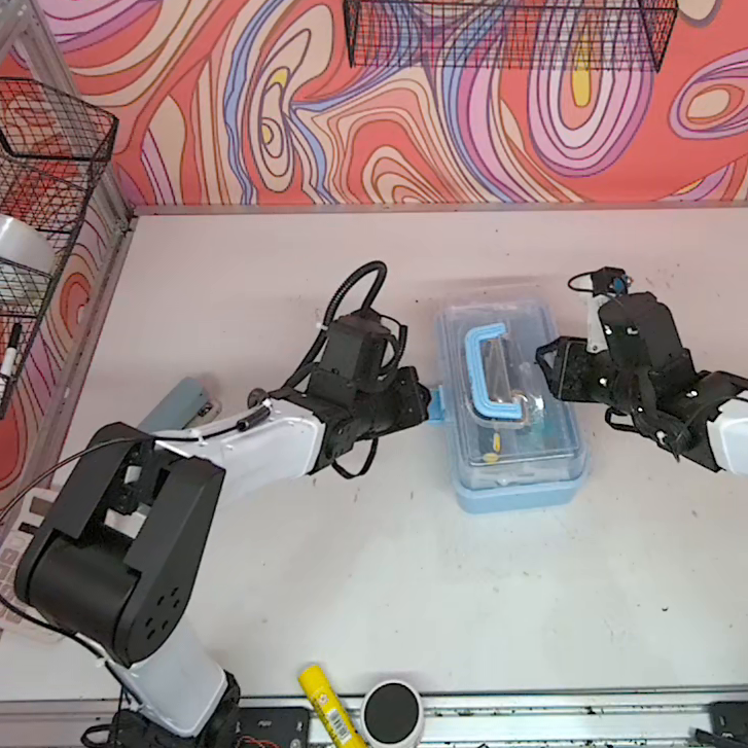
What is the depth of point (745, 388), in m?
0.65
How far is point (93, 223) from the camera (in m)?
1.20
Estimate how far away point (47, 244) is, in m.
0.76
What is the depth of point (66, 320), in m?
1.11
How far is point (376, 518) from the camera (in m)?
0.92
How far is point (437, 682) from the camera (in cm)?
78.7
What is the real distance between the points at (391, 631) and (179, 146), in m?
0.78
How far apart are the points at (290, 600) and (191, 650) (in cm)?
26.7
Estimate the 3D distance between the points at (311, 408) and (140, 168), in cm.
71.2
